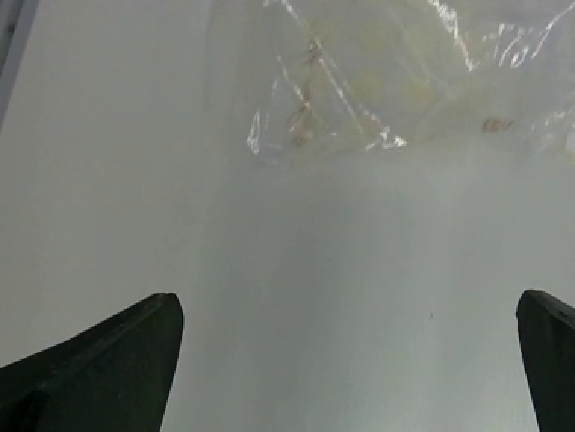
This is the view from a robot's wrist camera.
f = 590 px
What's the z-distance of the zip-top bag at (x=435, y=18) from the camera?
I'd say 48.5 cm.

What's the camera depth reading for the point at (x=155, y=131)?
Around 47.5 cm.

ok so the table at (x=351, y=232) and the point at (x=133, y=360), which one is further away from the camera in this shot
The table at (x=351, y=232), I'd say.

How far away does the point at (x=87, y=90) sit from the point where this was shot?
48.6 cm or so.

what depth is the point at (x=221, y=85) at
48.1 cm or so.

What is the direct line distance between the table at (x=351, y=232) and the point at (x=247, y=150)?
Roughly 10.3 cm in a straight line.

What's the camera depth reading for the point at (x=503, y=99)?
46.7 cm from the camera.

